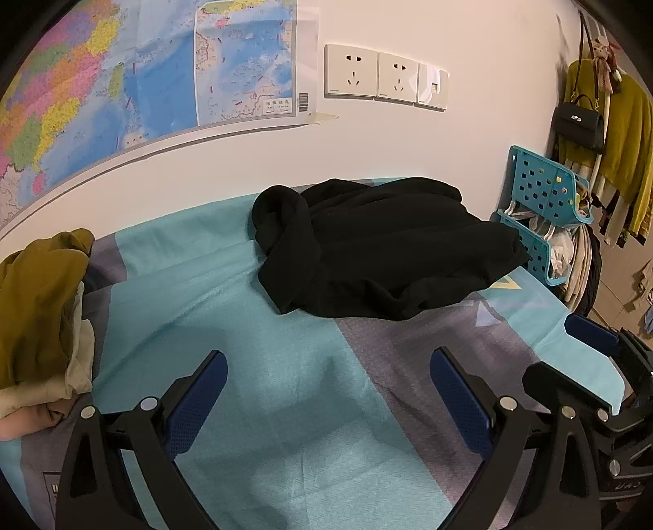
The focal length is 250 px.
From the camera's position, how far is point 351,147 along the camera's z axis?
35.9cm

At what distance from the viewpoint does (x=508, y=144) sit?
1.584 ft

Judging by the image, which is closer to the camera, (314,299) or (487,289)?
(314,299)

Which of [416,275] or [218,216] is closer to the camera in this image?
[416,275]

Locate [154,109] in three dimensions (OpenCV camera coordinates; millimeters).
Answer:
(-213, -216, 203)

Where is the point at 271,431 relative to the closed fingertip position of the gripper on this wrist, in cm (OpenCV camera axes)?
(-3.8, 7.4, 2.5)

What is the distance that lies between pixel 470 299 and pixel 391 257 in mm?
105

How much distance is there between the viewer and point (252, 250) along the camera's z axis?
0.308 metres

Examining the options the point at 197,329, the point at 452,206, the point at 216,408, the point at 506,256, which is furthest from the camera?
the point at 452,206

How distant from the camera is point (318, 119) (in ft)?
1.017

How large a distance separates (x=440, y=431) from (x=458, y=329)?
0.104 metres

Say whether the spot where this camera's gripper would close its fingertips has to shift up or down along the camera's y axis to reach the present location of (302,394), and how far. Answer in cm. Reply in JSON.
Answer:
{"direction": "down", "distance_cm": 5.2}

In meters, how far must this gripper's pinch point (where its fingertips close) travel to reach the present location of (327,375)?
0.073

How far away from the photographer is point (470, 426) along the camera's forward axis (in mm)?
71

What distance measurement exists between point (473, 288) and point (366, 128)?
289 millimetres

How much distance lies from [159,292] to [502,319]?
1.272 ft

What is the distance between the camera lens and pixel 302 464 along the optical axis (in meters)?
0.138

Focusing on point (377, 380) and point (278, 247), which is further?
point (278, 247)

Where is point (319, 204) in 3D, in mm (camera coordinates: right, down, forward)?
(-8, -104, 329)

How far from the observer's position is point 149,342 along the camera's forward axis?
0.651 ft

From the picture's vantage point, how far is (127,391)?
6.17 inches

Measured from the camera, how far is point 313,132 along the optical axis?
1.053 feet

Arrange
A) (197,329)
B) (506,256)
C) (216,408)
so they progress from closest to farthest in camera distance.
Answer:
1. (216,408)
2. (197,329)
3. (506,256)

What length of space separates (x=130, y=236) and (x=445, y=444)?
434mm

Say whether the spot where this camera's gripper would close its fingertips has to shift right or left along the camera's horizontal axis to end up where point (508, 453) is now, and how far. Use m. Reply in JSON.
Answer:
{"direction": "right", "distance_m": 0.054}

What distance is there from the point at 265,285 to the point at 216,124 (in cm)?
22.5

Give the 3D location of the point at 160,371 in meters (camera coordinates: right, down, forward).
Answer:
(-0.147, 0.080, 0.180)
